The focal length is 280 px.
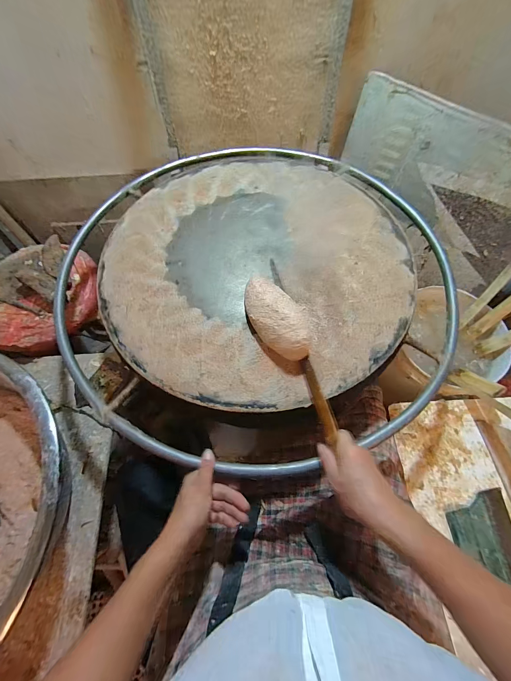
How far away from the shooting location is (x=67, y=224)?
3.435 feet

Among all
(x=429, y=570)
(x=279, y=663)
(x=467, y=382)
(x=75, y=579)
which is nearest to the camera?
(x=279, y=663)

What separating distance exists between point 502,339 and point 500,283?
0.141 meters

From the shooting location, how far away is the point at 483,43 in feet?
2.333

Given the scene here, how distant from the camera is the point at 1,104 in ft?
2.571

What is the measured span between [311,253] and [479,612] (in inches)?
21.17

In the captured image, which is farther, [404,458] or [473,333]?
[473,333]

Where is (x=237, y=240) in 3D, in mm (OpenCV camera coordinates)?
(-39, -213, 590)

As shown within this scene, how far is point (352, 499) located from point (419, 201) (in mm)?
859

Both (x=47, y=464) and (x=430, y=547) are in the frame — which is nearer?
(x=430, y=547)

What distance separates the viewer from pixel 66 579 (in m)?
0.534

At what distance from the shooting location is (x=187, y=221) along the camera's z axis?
0.622 metres

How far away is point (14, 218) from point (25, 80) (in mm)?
410

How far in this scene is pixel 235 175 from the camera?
0.692m

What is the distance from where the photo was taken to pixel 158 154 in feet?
3.073

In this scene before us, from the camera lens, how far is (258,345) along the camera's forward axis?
48.6 centimetres

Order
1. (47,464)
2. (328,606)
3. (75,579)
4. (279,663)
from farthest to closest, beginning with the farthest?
(75,579), (47,464), (328,606), (279,663)

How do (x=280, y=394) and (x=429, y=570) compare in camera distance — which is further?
(x=280, y=394)

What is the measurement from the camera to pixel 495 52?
726mm

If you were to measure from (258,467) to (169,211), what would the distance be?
22.43 inches

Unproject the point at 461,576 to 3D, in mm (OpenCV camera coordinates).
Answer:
(201, 231, 271)

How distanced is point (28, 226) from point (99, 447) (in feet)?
2.936

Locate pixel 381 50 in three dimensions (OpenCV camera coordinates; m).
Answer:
(0.314, -0.724, 0.691)
